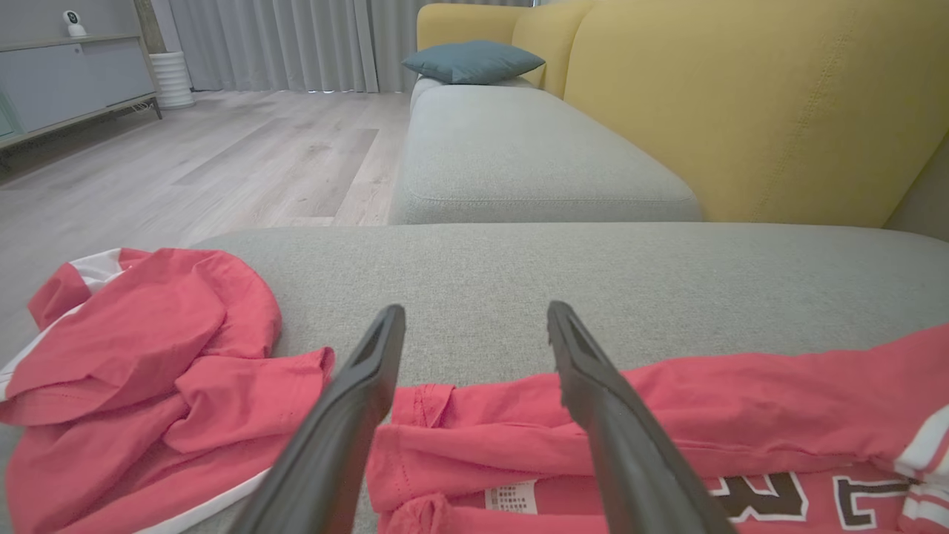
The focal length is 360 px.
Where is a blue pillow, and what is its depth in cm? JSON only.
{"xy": [475, 61], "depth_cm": 150.1}
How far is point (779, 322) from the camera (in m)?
0.28
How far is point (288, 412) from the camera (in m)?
0.19
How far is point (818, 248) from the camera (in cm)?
40.4
